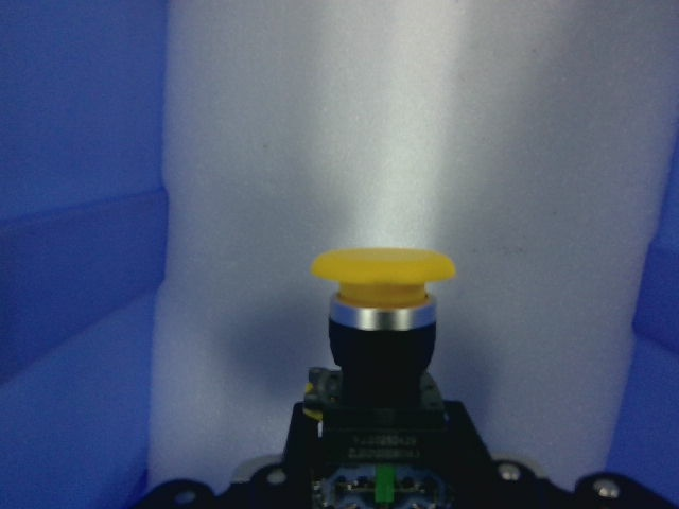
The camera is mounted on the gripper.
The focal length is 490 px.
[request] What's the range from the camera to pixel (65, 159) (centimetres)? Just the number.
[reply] 11.4
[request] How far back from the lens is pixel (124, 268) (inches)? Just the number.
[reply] 5.7
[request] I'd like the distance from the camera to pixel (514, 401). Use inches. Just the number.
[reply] 7.4
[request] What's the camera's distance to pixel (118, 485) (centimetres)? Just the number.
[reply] 16.3
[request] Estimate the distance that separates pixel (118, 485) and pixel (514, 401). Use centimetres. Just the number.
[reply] 14.3
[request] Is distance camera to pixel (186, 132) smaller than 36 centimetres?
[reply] Yes.
